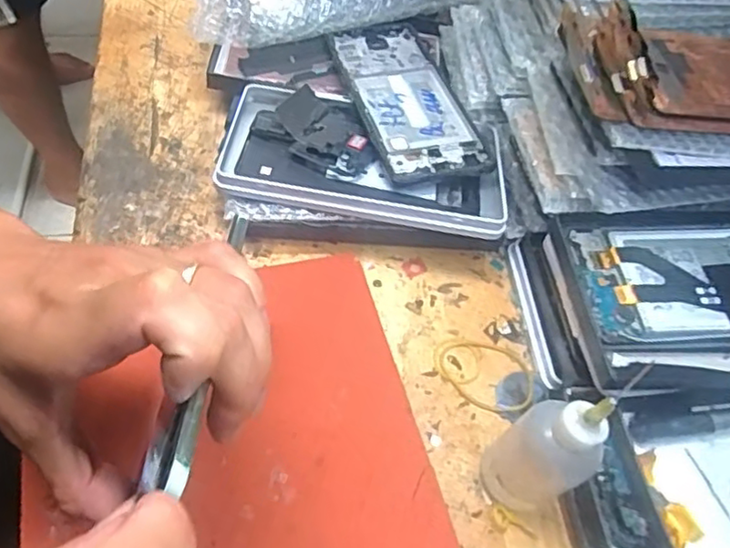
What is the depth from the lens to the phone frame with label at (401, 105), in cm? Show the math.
Edges: (368, 29), (446, 179)
Real size across the view ≈ 12.1 cm
Size in pixels = sqrt((446 - 368)^2 + (179 - 29)^2) = 169 px
Focal length ≈ 620 px
Depth = focal length * real size / size in pixels = 620 * 12.1 / 169 = 44.4 cm
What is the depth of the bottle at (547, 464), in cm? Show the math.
Edges: (487, 494), (615, 405)
Real size across the view ≈ 7.2 cm
Size in pixels = sqrt((615 - 487)^2 + (494 - 405)^2) = 156 px
Depth = focal length * real size / size in pixels = 620 * 7.2 / 156 = 28.6 cm
